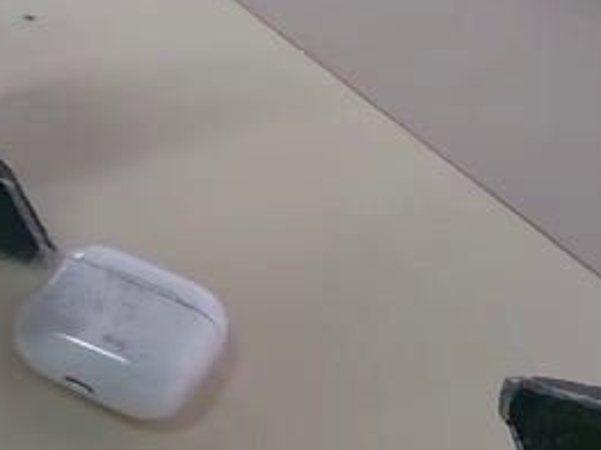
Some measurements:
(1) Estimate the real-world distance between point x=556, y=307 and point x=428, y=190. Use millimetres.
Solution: 62
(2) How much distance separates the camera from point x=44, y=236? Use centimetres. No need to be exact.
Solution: 26
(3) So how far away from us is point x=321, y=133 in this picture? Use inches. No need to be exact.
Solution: 13
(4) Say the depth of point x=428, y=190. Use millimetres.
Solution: 328
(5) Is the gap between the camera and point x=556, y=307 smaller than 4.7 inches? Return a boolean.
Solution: false
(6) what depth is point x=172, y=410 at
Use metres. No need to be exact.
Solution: 0.22
